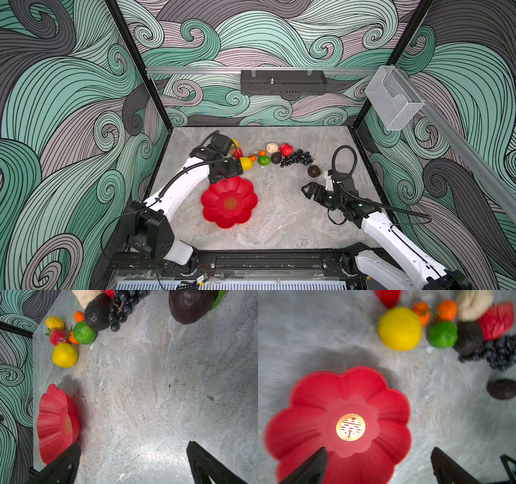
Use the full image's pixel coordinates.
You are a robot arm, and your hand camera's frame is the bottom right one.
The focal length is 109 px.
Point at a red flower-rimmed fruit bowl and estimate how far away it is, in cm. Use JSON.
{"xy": [305, 417], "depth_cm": 20.0}
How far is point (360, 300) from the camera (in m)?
0.211
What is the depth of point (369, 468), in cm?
24.8
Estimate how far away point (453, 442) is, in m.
0.348
